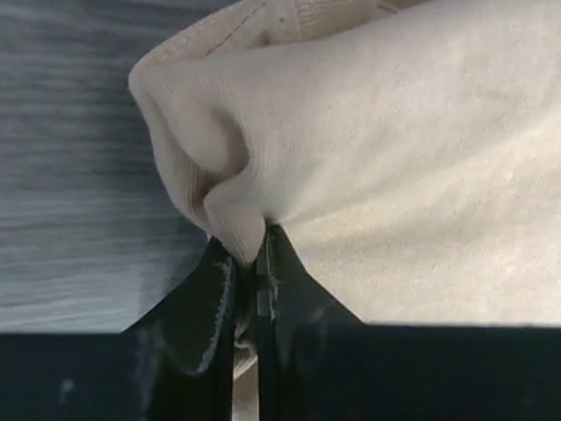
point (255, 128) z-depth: 12.3 centimetres
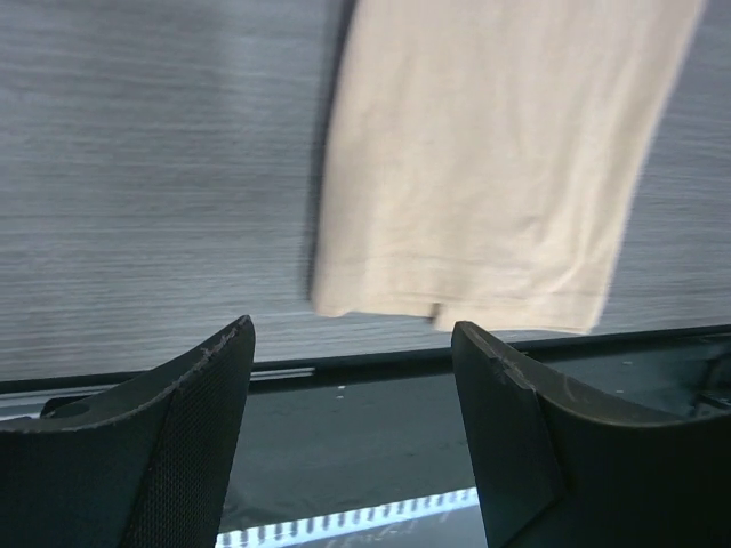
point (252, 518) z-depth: 28.3 centimetres
